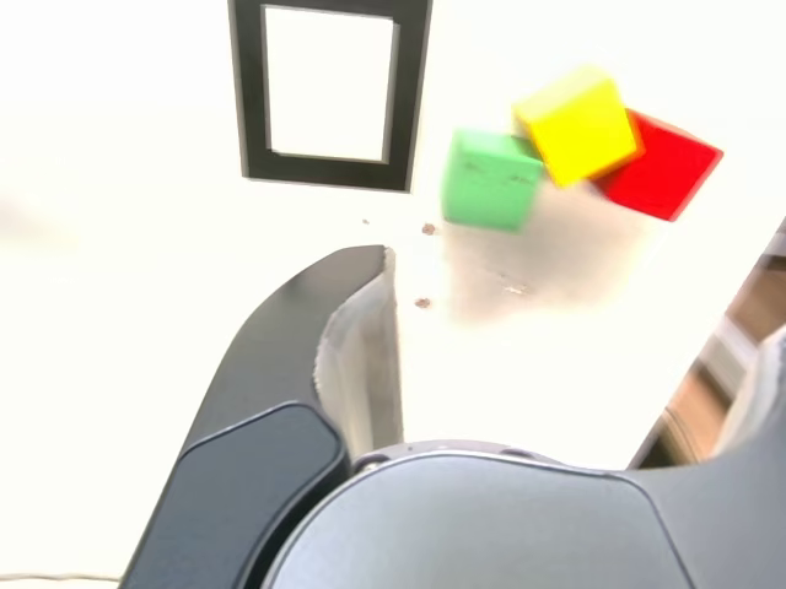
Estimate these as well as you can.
| measured depth of the green cube near (x=495, y=171) | 233 millimeters. |
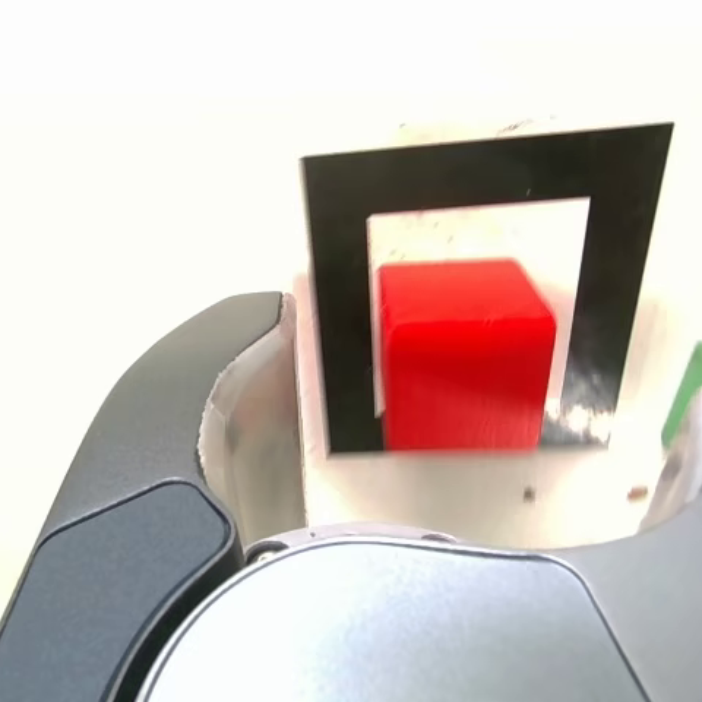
| measured depth of the red cube | 137 millimeters. |
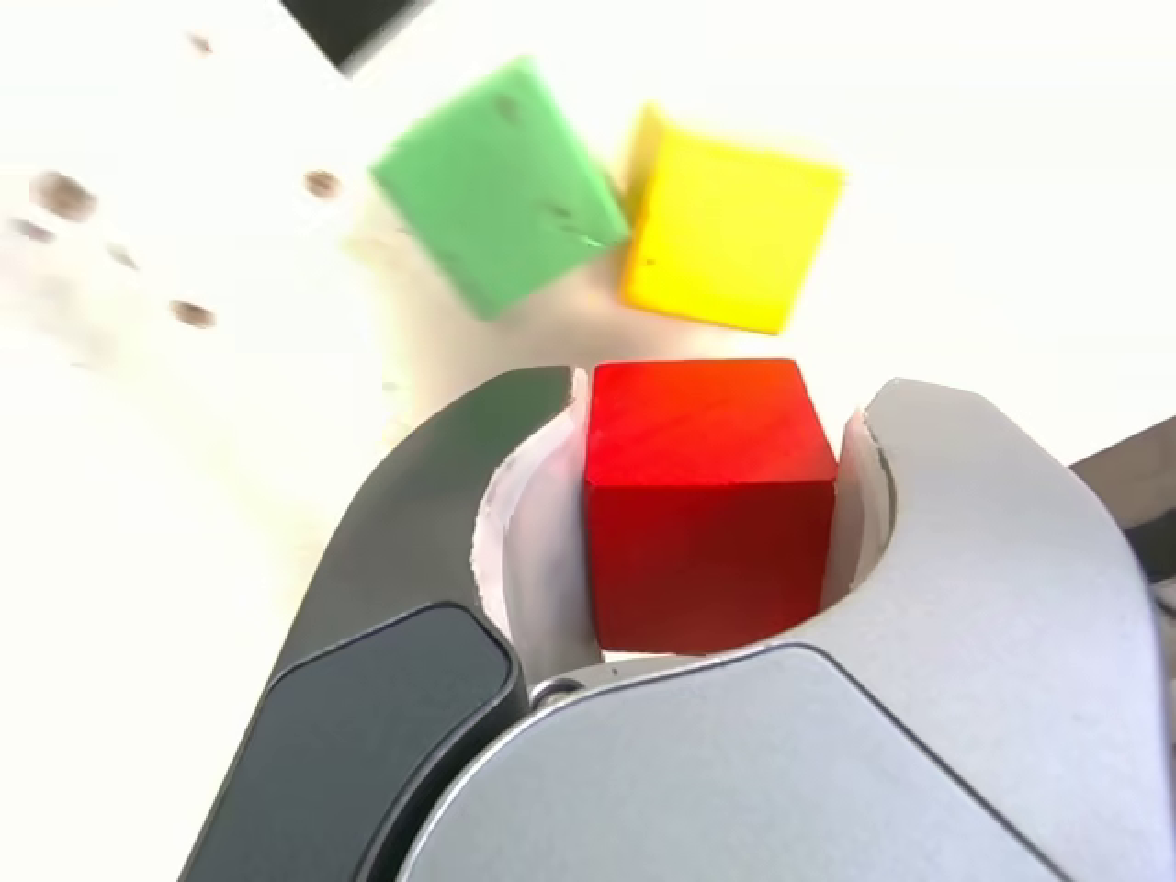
| measured depth of the yellow cube near (x=732, y=219) | 155 millimeters. |
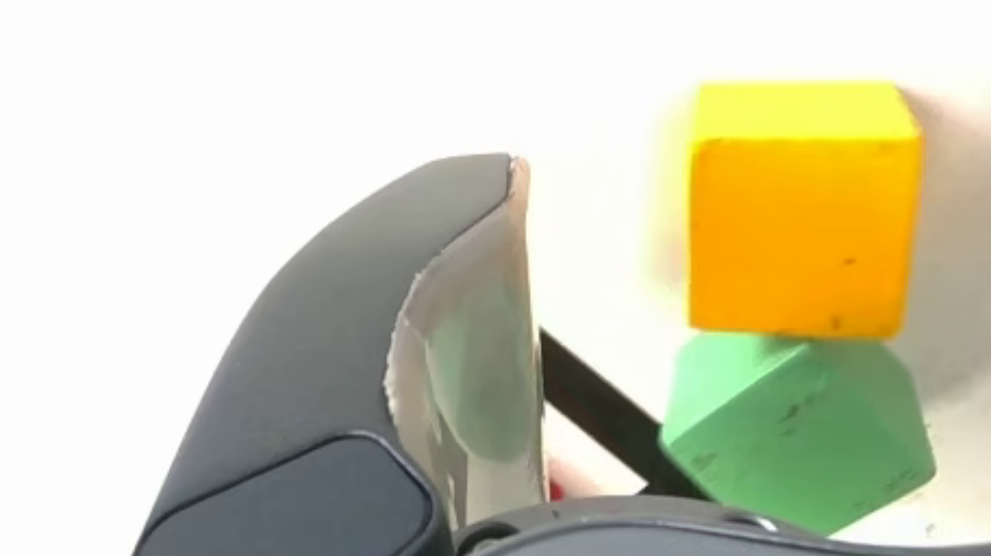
| measured depth of the green cube near (x=798, y=431) | 172 millimeters. |
